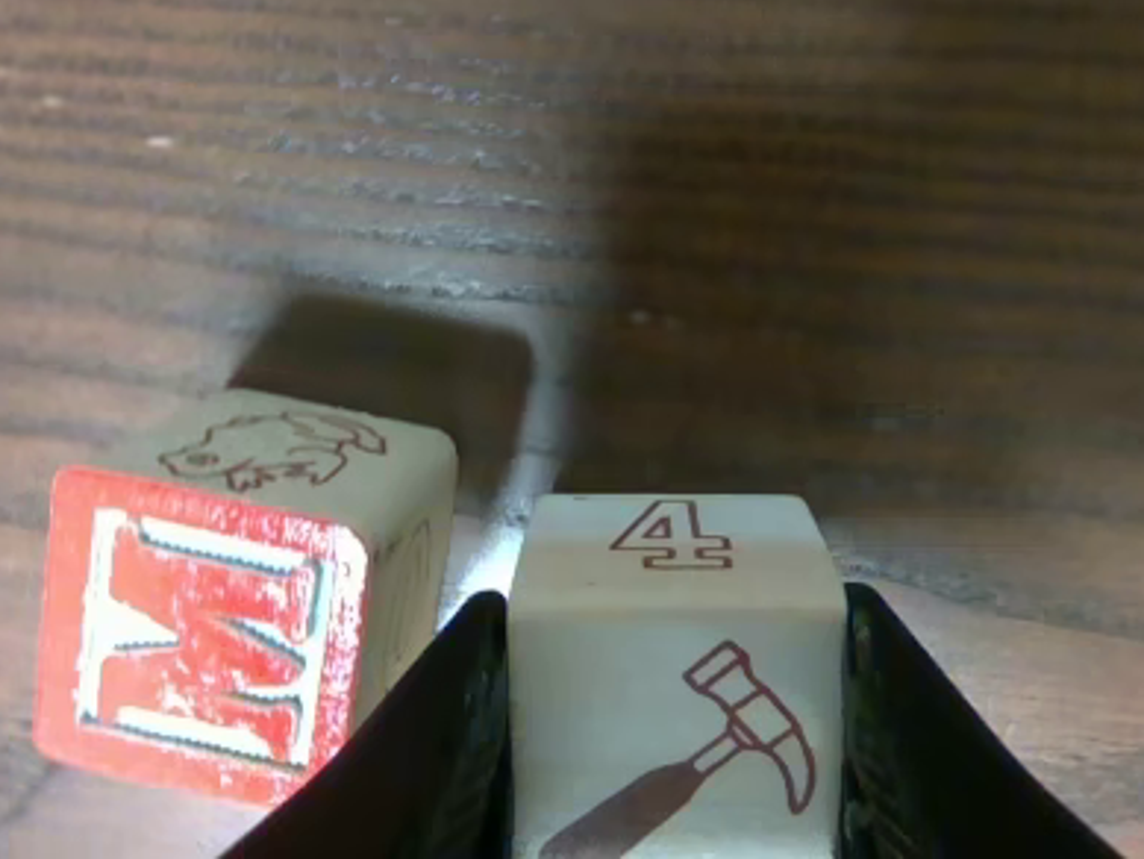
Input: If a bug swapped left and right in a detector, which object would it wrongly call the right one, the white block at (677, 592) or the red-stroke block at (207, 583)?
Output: The red-stroke block.
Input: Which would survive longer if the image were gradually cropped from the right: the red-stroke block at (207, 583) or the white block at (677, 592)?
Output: The red-stroke block.
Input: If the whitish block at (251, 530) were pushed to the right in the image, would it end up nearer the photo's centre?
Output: Yes.
